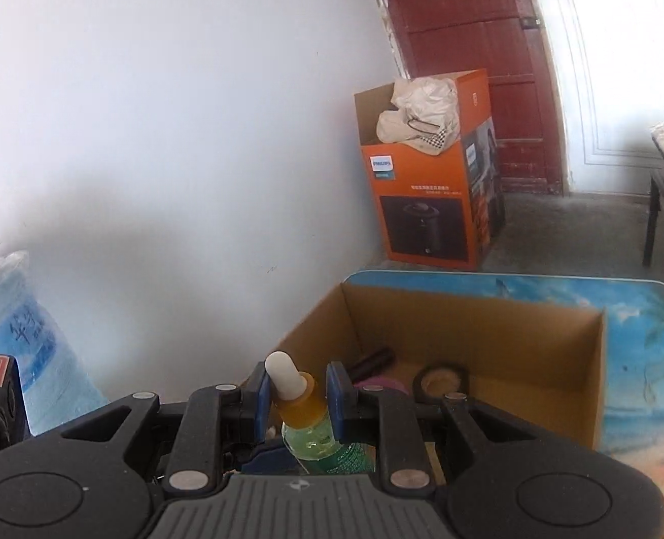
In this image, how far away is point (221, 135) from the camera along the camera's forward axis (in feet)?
3.246

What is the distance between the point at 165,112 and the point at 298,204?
55.2 centimetres

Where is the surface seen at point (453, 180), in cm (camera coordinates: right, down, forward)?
(42.0, -30.3, 123.4)

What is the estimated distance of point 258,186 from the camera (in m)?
1.121

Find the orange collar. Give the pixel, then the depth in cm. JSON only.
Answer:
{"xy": [298, 403], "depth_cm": 12.9}

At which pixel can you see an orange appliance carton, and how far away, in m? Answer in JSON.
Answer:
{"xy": [429, 198], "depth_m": 1.336}

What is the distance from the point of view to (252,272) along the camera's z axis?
3.690 ft

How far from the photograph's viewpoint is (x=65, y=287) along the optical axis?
675 millimetres

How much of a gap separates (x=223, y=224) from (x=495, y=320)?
83.6 cm

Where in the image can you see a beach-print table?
(648, 365)

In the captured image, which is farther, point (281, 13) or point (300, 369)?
point (281, 13)

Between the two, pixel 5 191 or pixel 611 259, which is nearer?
pixel 5 191

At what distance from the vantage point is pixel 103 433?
0.215 ft

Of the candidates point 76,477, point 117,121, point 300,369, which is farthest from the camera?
point 117,121

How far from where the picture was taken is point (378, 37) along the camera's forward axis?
1659mm

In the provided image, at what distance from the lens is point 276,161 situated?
45.93 inches

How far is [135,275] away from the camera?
2.684 ft

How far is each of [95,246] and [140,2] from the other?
0.656 m

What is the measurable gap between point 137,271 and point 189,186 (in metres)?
0.260

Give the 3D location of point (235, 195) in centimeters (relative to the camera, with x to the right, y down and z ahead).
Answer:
(-27.3, -21.4, 105.2)
